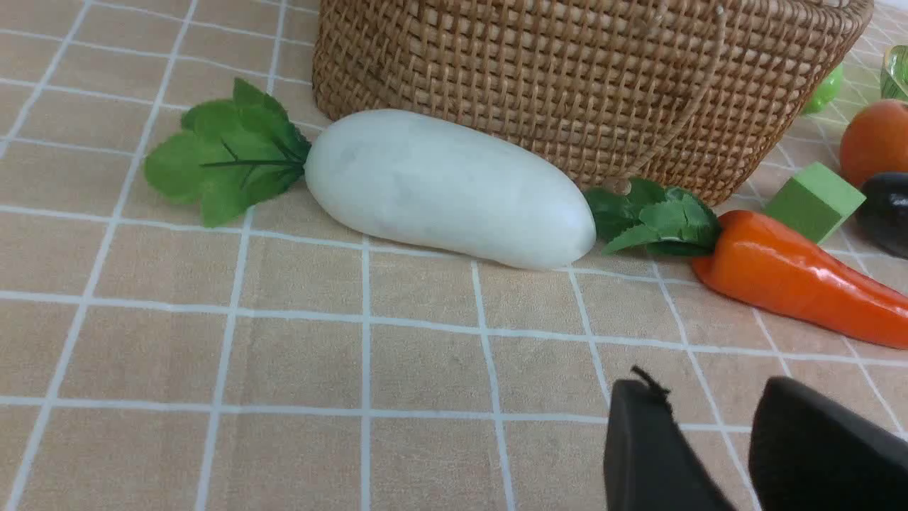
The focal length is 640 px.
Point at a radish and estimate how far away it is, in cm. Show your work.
Pixel: (447, 189)
Endpoints: (439, 247), (469, 128)
Apparent size = √((469 − 439)² + (247 − 128)²) = 123 px
Physical size ≈ 5.5 cm
Depth = focal length × physical size ÷ apparent size = 640 × 5.5 ÷ 123 = 28.6 cm
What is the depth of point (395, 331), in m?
0.262
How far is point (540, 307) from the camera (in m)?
0.299
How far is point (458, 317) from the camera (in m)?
0.278
